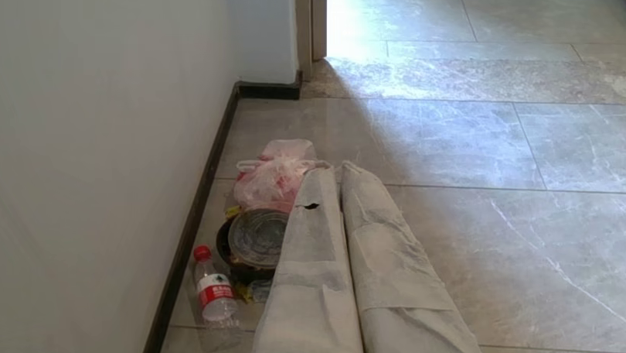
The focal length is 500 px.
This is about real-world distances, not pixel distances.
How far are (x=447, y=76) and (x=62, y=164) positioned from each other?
1242 mm

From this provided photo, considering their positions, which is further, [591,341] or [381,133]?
[381,133]

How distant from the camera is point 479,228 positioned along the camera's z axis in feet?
3.50

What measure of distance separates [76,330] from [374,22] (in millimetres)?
1549

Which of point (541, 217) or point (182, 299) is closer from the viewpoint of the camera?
point (182, 299)

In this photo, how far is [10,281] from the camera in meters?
0.47

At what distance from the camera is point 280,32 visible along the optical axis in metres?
1.35

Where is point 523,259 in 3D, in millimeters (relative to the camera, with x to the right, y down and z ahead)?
(413, 164, 999)

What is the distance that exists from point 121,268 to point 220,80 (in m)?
0.67

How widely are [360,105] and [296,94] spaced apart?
18.4 centimetres

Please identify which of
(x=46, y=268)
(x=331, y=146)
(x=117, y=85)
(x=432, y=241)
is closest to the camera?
(x=46, y=268)

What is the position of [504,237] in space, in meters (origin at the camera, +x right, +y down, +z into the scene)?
(0.392, 0.126, 1.046)

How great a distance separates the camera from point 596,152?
1.26m

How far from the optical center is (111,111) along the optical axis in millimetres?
676

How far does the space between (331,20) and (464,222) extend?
1.06 metres

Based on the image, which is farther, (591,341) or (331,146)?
(331,146)

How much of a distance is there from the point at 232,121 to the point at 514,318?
33.58 inches

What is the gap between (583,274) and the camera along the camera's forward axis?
0.97 meters

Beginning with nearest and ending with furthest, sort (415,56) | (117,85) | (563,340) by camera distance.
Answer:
1. (117,85)
2. (563,340)
3. (415,56)

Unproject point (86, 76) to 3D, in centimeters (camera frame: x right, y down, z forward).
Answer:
(-27.4, -12.0, 60.4)

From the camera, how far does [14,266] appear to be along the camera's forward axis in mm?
472

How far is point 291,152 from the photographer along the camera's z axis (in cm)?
110.6

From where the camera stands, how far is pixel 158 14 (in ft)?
2.73
